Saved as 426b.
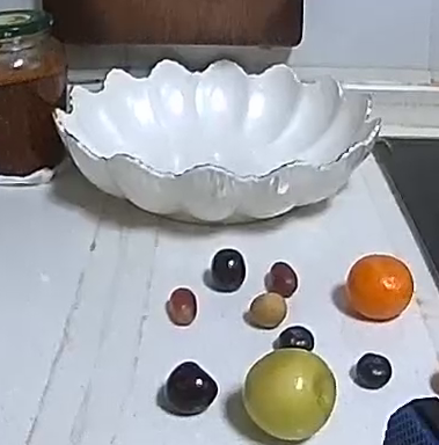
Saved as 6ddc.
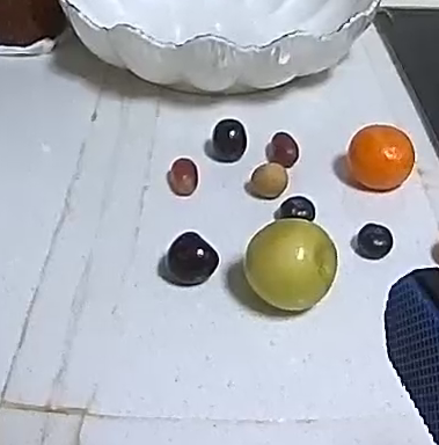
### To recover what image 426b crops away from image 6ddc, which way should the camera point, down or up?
Down

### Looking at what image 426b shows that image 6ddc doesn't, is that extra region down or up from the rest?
Up

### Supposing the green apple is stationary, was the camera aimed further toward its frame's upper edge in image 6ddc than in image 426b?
No

